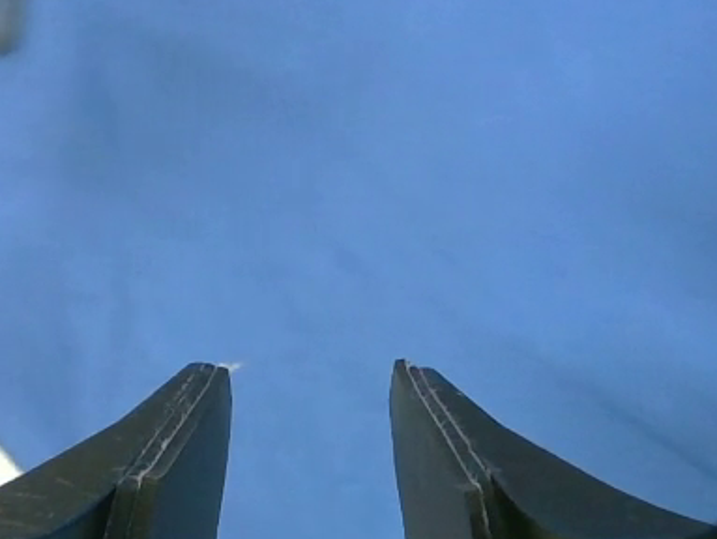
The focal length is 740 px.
camera range to pixel 465,423: 10.6 cm
viewer distance to pixel 234,399: 34.2 cm
pixel 352,466 distance to camera: 31.1 cm
